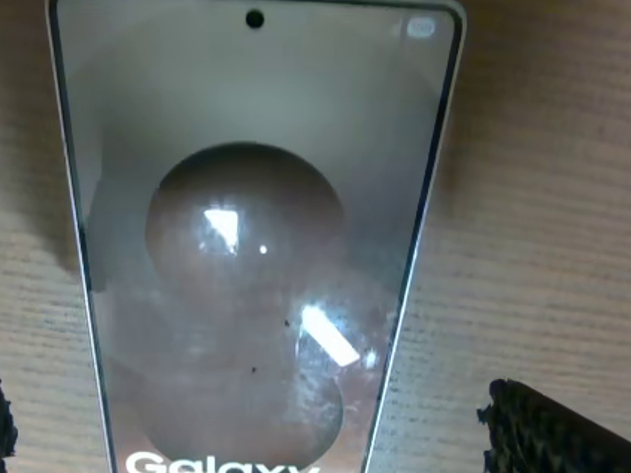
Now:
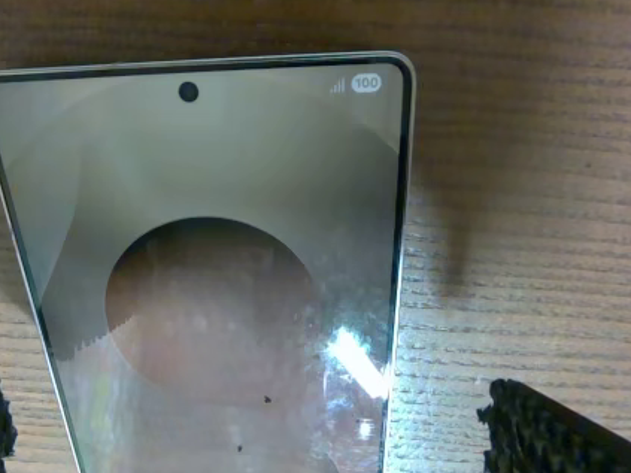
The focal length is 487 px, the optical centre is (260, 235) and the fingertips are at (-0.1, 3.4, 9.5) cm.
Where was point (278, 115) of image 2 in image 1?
[336, 51]
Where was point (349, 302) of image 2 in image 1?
[375, 238]
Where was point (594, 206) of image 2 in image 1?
[599, 170]
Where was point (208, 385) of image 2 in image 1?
[232, 305]
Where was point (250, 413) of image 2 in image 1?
[268, 335]
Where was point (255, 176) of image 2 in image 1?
[306, 109]
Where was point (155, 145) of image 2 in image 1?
[215, 69]
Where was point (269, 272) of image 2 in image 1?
[303, 203]
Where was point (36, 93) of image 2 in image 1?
[107, 6]
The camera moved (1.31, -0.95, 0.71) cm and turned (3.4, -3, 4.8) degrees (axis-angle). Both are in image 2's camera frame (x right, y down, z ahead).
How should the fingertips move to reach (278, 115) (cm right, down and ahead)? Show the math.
Same point in image 1: (336, 51)
Lens distortion: small
Without the rotation = (336, 51) rotated by (-3.4, 3, -4.8) degrees = (346, 75)
Shift in x = 346 - 278 = 68 px
Pixels from centre = 346 - 260 = 86 px
Depth = (focal length * move right - pixels from centre * move ahead) / shift = (487 * 1.31 - 86 * 0.71) / 68 = (637.97 - 61.06) / 68 = 576.91 / 68 = 8.5 cm
Right of the camera = (x - centre x) * depth / focal length = (278 - 260) * 8.5 / 487 = 0.3 cm
Down from the camera = (y - centre y) * depth / focal length = (115 - 235) * 8.5 / 487 = -2.1 cm
Offset = (right, down, depth) - fingertips = (0.3, -2.1, 8.5) - (-0.1, 3.4, 9.5) = (0.4, -5.5, -1.0) cm
Between the fingers? no
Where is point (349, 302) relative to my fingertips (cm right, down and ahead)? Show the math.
Same point in image 1: (375, 238)
Lens distortion: small
Without the rotation = (375, 238) rotated by (-3.4, 3, -4.8) degrees = (404, 256)
Shift in x = 404 - 349 = 55 px
Pixels from centre = 404 - 260 = 144 px
Depth = (focal length * move right - pixels from centre * move ahead) / shift = (487 * 1.31 - 144 * 0.71) / 55 = (637.97 - 102.24) / 55 = 535.73 / 55 = 9.7 cm
Right of the camera = (x - centre x) * depth / focal length = (349 - 260) * 9.7 / 487 = 1.8 cm
Down from the camera = (y - centre y) * depth / focal length = (302 - 235) * 9.7 / 487 = 1.3 cm
Offset = (right, down, depth) - fingertips = (1.8, 1.3, 9.7) - (-0.1, 3.4, 9.5) = (1.9, -2.1, 0.2) cm
Between the fingers? maybe
